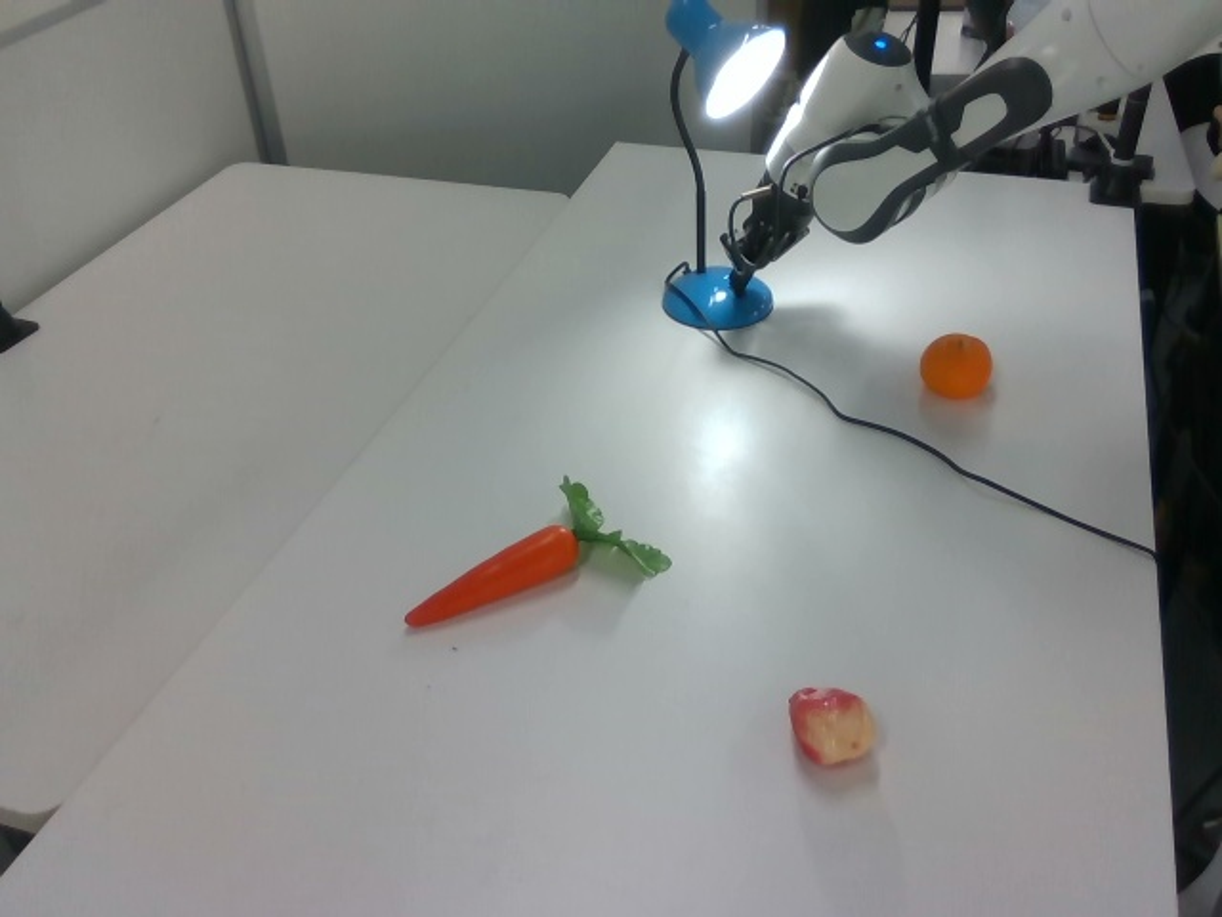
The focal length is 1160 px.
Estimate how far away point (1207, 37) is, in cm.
93.1
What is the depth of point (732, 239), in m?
1.338
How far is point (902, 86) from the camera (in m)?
1.146
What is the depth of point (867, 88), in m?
1.147
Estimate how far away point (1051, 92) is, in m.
0.988
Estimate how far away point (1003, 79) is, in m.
0.993
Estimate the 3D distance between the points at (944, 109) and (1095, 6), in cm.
14.2
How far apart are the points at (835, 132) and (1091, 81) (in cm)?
27.4
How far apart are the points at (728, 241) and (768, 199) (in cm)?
7.0
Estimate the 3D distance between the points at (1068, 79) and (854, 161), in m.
0.200
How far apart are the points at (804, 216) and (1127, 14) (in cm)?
42.5
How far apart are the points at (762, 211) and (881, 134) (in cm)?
20.1
